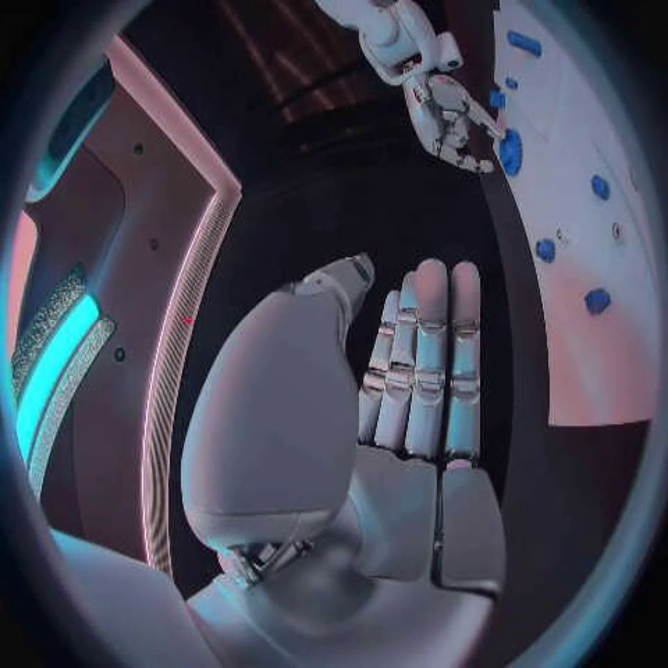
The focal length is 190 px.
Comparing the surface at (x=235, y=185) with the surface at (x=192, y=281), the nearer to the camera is the surface at (x=192, y=281).
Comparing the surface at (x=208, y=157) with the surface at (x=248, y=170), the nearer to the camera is the surface at (x=208, y=157).
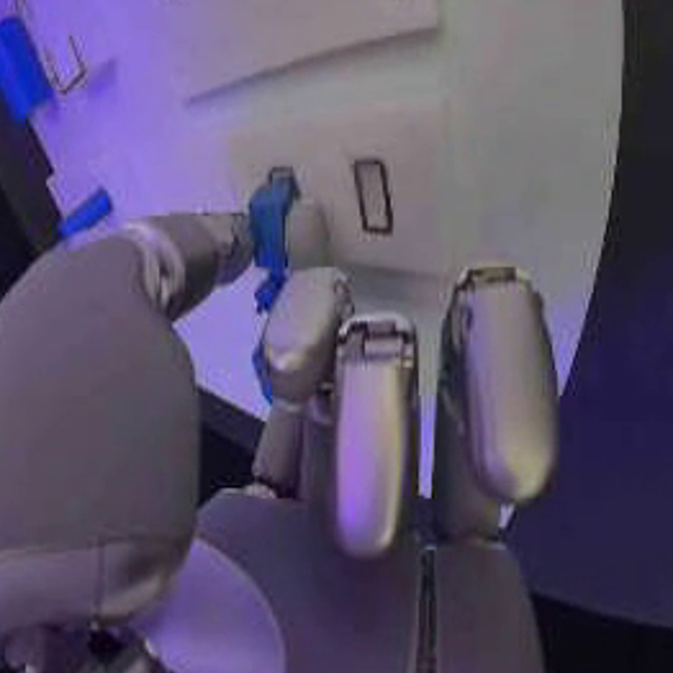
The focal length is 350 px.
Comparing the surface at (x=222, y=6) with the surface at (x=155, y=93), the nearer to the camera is the surface at (x=222, y=6).
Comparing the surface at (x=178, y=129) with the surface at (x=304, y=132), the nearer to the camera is the surface at (x=304, y=132).
